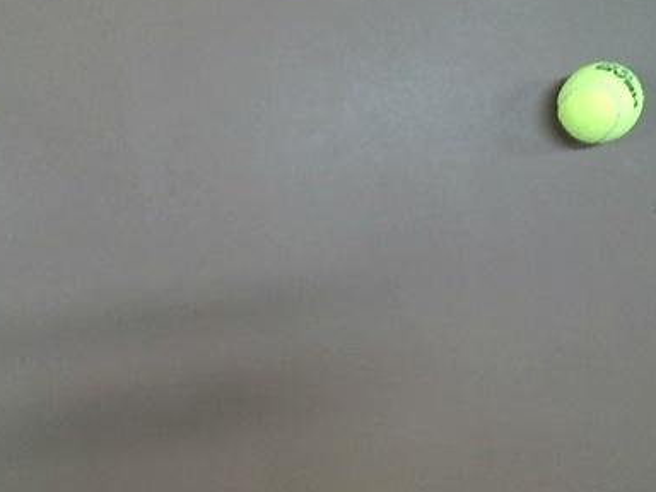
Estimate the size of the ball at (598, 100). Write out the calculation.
Physical size ≈ 6.6 cm
Edges: (572, 74), (628, 130)
Size in pixels = √((628 − 572)² + (130 − 74)²) = 79 px
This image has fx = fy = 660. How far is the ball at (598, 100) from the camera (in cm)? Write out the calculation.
Depth = focal length × physical size ÷ size in pixels = 660 × 6.6 ÷ 79 = 55.1 cm
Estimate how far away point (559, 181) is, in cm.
60.7
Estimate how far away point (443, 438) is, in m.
0.644
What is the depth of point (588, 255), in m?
0.615
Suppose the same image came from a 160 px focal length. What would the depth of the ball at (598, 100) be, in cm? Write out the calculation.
Depth = focal length × physical size ÷ size in pixels = 160 × 6.6 ÷ 79 = 13.4 cm
